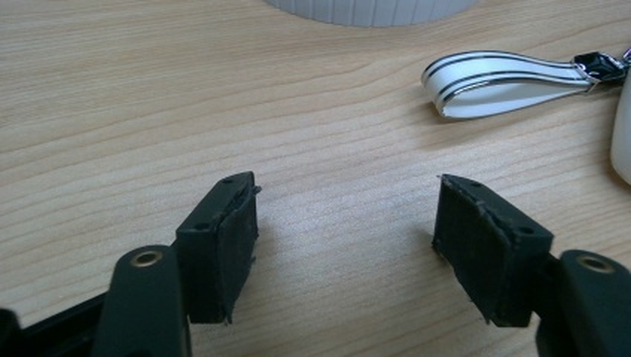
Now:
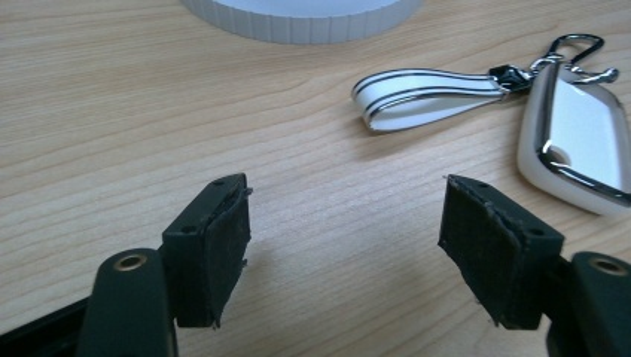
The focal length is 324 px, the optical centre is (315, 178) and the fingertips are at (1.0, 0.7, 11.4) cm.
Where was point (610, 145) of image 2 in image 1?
out of view
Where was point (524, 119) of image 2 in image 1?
[618, 112]
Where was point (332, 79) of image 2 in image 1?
[396, 63]
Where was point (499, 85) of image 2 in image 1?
[586, 74]
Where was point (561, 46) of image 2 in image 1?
out of view
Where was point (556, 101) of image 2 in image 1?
out of view
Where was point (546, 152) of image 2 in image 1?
out of view
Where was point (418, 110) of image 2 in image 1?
[495, 97]
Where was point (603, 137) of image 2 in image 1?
out of view
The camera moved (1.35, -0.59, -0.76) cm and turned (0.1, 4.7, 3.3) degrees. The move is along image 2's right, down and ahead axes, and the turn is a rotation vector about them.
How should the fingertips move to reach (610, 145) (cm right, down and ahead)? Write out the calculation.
Match in image 1: out of view, so can't triangulate
Depth by eye ≈ 13.1 cm
Right of the camera ≈ 12.1 cm
Down from the camera ≈ -1.4 cm
Offset = (right, down, depth) - fingertips = (12.1, -1.4, 13.1) - (1.0, 0.7, 11.4) = (11.1, -2.1, 1.7) cm
Would closing now pinch that exact spot? no
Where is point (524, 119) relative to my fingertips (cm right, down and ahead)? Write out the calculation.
Match in image 1: (618, 112)
Lens distortion: small
Without the rotation = (618, 112) rotated by (-0.1, -4.7, -3.3) degrees = (568, 102)
Parallax in x = 568 - 524 = 44 px
Pixels from centre = 568 - 315 = 253 px
Depth = (focal length × move right - pixels from centre × move ahead) / parallax = (324 × 1.35 - 253 × (-0.76)) / 44 = (437.4 - (-192.28)) / 44 = 629.68 / 44 = 14.3 cm
Right of the camera = (x - centre x) × depth / focal length = (524 - 315) × 14.3 / 324 = 9.2 cm
Down from the camera = (y - centre y) × depth / focal length = (119 - 178) × 14.3 / 324 = -2.6 cm
Offset = (right, down, depth) - fingertips = (9.2, -2.6, 14.3) - (1.0, 0.7, 11.4) = (8.2, -3.3, 2.9) cm
Would closing now pinch that exact spot? no
